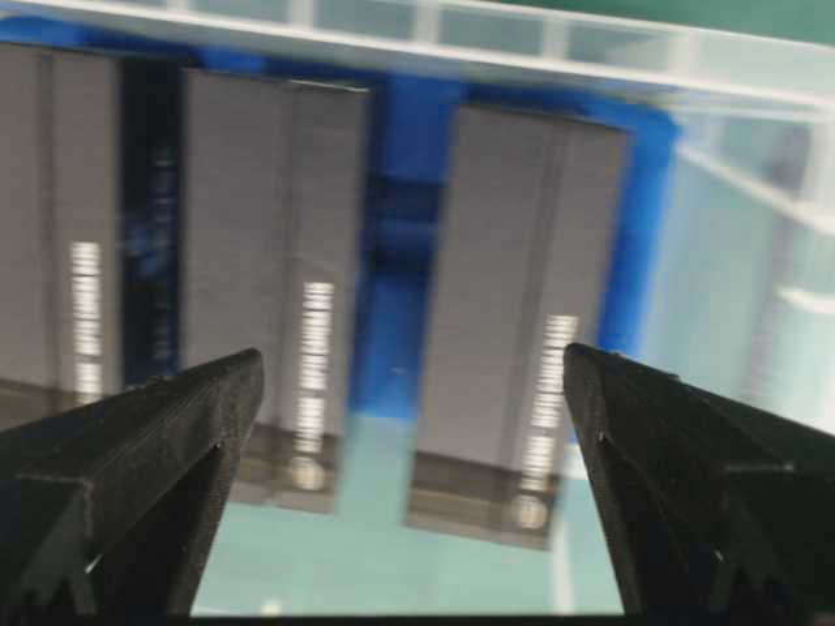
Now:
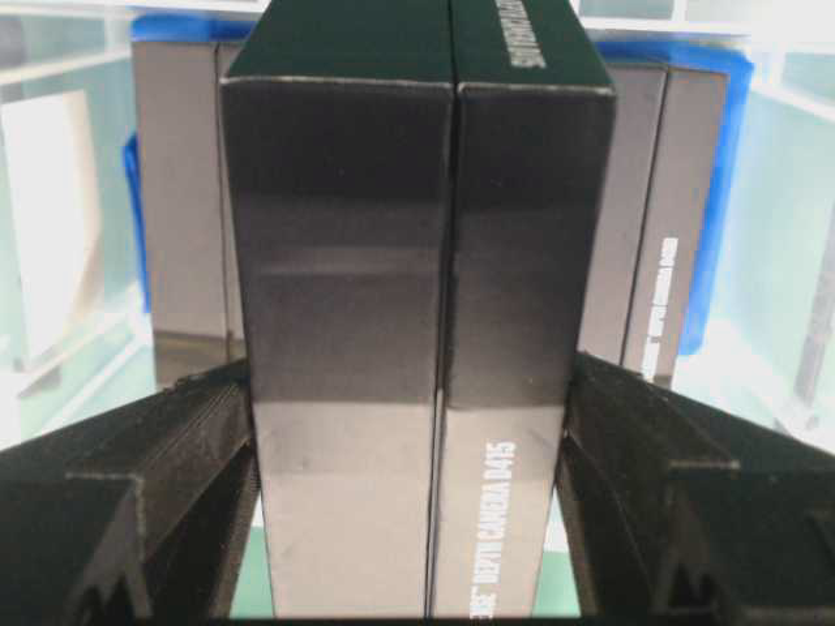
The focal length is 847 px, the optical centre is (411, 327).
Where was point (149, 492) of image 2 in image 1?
on the gripper
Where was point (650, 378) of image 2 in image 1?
[535, 477]
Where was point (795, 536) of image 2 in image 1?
on the gripper
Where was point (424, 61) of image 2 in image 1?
out of view
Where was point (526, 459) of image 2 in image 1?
out of view
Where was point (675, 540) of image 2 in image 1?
on the gripper
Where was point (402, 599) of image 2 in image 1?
out of view
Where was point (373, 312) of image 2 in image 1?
out of view
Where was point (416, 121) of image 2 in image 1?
out of view
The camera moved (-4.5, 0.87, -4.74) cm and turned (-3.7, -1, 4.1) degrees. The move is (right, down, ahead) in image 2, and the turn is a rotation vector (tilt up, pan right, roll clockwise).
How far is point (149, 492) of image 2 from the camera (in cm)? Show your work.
In image 1: it moves with the camera, so can't triangulate
Estimated depth ≈ 9.8 cm
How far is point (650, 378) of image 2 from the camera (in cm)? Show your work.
In image 1: (535, 477)
Lens distortion: small
Corrected for the turn = (535, 477) rotated by (3.7, 1, -4.1) degrees = (557, 412)
Disparity in x = 557 - 650 = -93 px
Pixels from centre = 557 - 411 = 146 px
Depth = (focal length × move right - pixels from centre × move ahead) / disparity = (847 × (-4.5) - 146 × (-4.74)) / (-93) = (-3811.5 - (-692.04)) / (-93) = -3119.46 / (-93) = 33.5 cm
